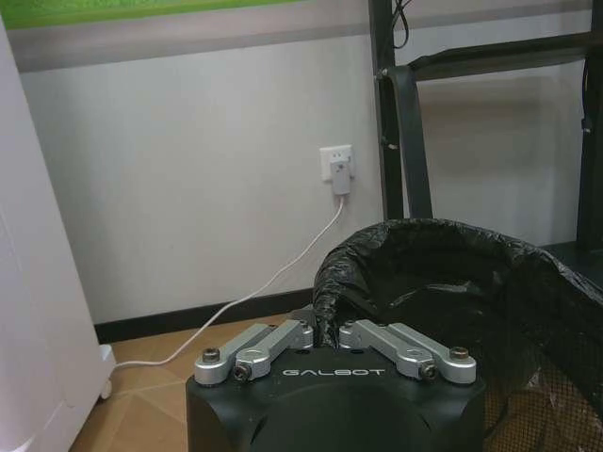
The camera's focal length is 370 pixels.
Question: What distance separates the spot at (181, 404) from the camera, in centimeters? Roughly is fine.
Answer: approx. 73 cm

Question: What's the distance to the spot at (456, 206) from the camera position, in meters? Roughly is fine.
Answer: approx. 1.04 m

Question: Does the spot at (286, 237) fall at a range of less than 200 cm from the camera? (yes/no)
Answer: yes

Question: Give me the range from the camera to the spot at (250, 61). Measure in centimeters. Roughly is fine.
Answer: approx. 87 cm

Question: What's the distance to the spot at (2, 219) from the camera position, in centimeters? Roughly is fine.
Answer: approx. 50 cm

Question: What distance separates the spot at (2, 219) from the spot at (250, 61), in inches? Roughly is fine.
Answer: approx. 24 in

